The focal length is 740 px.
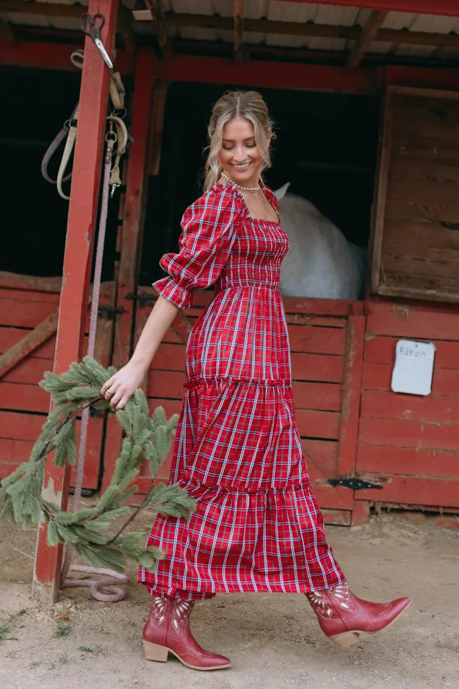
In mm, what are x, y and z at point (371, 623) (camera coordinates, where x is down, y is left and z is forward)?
(932, -474, 2501)

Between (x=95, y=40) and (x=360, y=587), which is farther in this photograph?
(x=360, y=587)

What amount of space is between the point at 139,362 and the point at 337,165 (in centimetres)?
384

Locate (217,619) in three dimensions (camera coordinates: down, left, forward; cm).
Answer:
(111, 5, 300)

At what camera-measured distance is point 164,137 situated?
571cm

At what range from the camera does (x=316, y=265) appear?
14.4 ft

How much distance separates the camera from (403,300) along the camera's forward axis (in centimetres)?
438

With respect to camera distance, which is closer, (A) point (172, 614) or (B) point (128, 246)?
(A) point (172, 614)

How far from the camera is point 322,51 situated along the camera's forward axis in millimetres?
4302

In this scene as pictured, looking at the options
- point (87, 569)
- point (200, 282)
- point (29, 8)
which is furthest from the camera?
point (29, 8)

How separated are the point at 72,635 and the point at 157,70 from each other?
313cm

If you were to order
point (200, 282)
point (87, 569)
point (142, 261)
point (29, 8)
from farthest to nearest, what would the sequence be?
point (142, 261) → point (29, 8) → point (87, 569) → point (200, 282)

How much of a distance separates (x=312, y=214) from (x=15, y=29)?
202 cm

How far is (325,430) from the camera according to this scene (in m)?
4.42

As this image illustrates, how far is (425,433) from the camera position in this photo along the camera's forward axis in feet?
14.5

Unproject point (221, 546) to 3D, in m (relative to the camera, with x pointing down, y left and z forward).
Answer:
(0.67, 0.03, 2.48)

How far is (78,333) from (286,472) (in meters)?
0.98

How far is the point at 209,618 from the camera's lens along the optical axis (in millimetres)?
3008

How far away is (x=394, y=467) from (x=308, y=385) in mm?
705

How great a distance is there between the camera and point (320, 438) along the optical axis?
4.42 m

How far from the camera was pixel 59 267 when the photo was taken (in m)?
6.40

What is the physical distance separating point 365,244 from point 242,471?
11.5 ft

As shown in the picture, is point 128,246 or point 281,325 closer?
point 281,325
